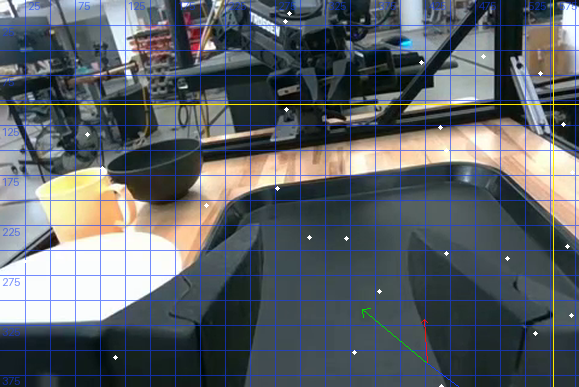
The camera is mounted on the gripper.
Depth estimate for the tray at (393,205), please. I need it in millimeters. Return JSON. {"answer_mm": 520}
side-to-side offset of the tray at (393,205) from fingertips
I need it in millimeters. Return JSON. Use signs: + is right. {"right_mm": 113}
